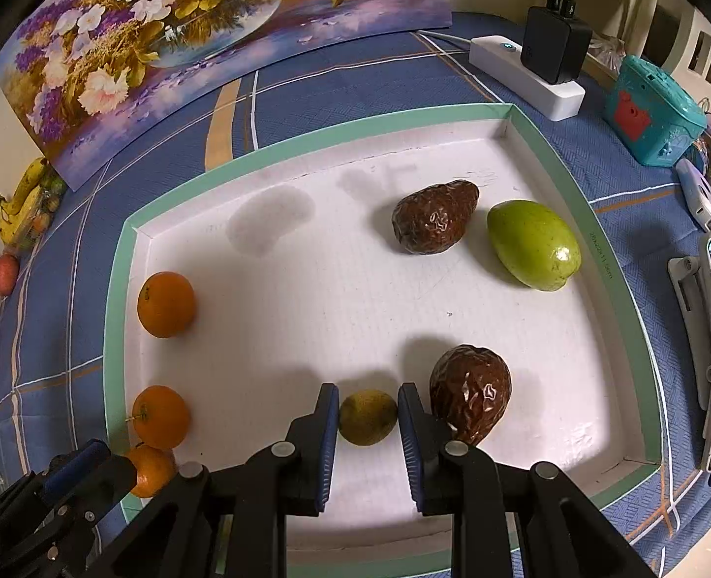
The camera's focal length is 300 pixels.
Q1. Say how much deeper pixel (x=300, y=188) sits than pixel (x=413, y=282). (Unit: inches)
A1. 1.4 in

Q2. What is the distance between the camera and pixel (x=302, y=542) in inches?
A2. 4.3 in

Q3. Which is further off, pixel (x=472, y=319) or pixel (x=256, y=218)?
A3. Pixel (x=256, y=218)

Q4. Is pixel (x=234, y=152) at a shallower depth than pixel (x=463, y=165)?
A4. No

